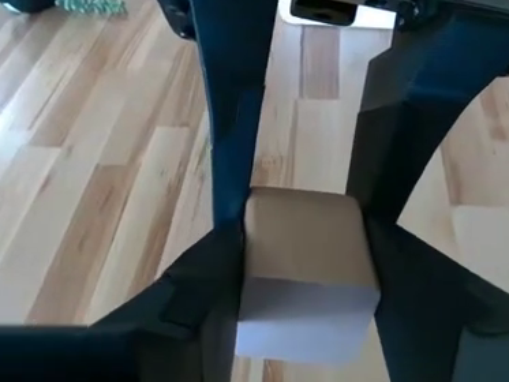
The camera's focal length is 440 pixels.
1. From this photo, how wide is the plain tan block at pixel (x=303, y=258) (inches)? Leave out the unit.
1.1
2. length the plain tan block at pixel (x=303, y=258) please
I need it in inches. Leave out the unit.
1.6
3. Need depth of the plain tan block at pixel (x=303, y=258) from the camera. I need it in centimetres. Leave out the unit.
9.4
